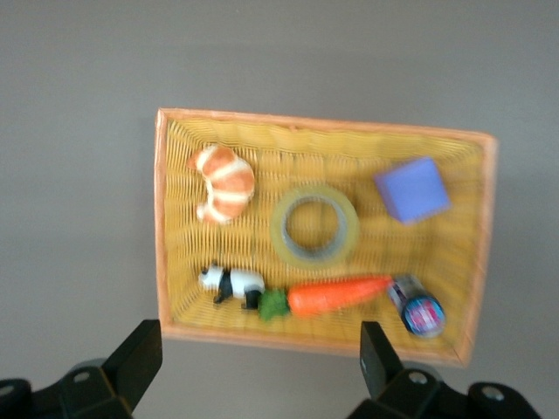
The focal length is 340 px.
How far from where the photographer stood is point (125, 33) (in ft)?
1.46

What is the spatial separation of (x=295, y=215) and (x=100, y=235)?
0.28m

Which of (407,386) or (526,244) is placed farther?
(526,244)

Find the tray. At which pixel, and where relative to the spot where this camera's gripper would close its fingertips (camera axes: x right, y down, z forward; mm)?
(322, 125), offset (57, -164, 227)

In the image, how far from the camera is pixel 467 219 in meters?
0.41

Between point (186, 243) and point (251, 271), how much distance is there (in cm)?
9.8

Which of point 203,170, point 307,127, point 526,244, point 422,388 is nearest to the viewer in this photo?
point 422,388

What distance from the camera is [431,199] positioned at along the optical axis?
0.39 m

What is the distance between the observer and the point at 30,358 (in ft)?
1.69

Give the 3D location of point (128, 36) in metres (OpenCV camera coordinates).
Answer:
(-0.203, -0.235, 0.444)

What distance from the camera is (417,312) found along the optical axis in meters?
0.39

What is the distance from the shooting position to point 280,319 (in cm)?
45.4

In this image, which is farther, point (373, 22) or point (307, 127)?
point (373, 22)

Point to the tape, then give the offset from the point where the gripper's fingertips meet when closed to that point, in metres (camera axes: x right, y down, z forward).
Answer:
[277,228], offset (0.004, -0.043, 0.264)

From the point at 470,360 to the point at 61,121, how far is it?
0.67 m

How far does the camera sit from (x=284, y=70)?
17.45 inches

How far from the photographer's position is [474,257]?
1.321 feet

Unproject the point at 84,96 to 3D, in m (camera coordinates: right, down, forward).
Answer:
(-0.270, -0.159, 0.457)

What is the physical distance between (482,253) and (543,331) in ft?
0.66
